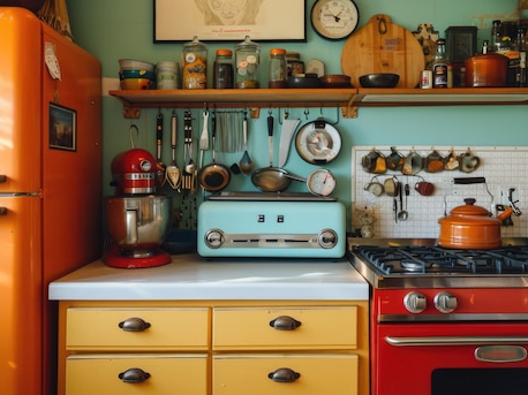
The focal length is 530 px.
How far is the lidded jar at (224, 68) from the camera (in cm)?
228.9
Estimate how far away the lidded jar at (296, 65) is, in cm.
235.2
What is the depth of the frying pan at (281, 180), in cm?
240.2
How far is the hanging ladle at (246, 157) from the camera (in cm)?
242.2
